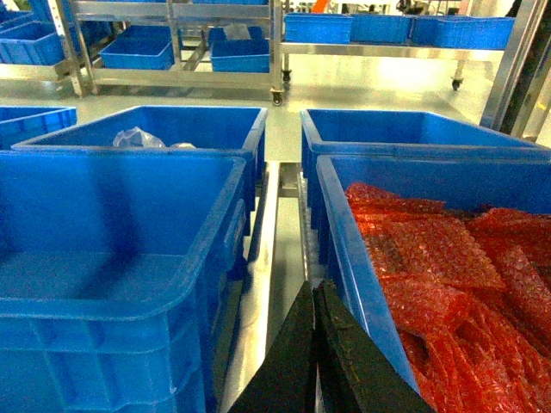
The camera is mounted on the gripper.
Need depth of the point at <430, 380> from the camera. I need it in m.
Depth: 0.240 meters.
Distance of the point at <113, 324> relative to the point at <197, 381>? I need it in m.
approx 0.101 meters
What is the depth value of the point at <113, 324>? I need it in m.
Approximately 0.189 meters.
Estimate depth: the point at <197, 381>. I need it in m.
Approximately 0.260 meters.
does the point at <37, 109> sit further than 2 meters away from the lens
Nope
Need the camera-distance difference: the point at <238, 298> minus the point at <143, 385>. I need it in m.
0.235 meters farther.
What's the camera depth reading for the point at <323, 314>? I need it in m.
The point at <323, 314> sits about 0.085 meters away.
